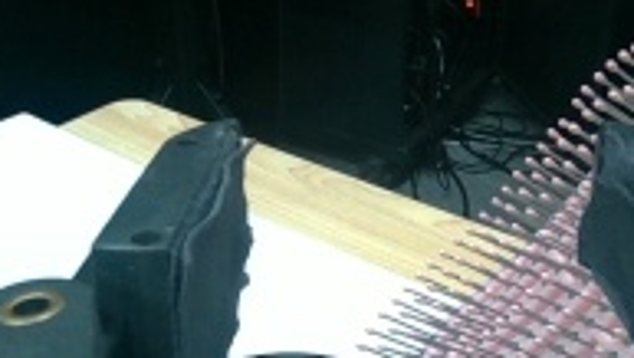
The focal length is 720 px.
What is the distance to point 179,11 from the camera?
1.397 metres

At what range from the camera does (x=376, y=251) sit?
1.443 ft

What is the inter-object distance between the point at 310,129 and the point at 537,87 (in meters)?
0.676

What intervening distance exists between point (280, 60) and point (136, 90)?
0.339 meters

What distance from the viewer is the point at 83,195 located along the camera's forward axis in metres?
0.468

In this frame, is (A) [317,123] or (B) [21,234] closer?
(B) [21,234]

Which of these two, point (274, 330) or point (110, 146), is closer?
point (274, 330)

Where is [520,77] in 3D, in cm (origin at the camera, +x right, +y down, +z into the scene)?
(55.8, -27.9, 191.2)

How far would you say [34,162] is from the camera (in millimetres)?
503

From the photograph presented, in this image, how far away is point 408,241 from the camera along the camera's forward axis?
449mm

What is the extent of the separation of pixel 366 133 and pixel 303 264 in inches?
47.29

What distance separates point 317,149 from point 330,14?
299 millimetres

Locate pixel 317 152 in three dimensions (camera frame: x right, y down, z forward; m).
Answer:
(0.002, -0.059, 1.556)

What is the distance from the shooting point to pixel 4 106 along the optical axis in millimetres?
1328

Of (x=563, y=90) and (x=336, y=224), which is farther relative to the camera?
(x=563, y=90)

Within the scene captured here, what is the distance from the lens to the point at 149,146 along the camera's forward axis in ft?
1.826

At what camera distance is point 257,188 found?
0.504m

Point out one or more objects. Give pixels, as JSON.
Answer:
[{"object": "pink hairbrush", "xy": [550, 326]}]
